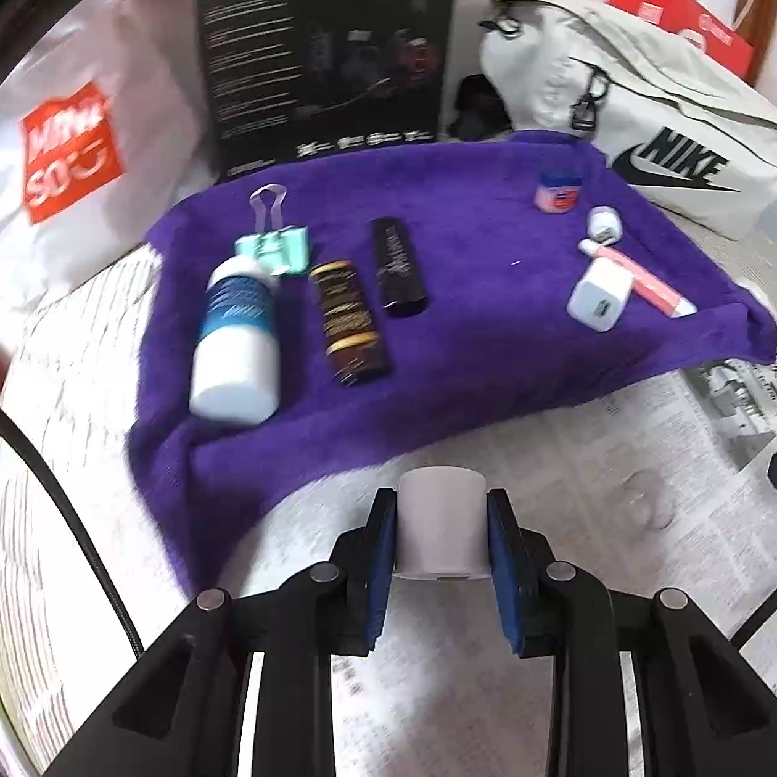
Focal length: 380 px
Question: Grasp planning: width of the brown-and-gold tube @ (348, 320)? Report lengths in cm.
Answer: 2.4 cm

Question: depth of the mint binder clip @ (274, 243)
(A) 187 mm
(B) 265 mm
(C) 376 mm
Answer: A

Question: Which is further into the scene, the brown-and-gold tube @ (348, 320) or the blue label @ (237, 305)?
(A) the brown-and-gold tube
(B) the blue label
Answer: A

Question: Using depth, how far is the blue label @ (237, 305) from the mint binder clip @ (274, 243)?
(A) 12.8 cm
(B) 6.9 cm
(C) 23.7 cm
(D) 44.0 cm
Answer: B

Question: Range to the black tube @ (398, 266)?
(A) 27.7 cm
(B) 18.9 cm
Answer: B

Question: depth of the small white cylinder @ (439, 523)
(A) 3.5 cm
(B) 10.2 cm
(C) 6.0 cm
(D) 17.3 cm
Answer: B

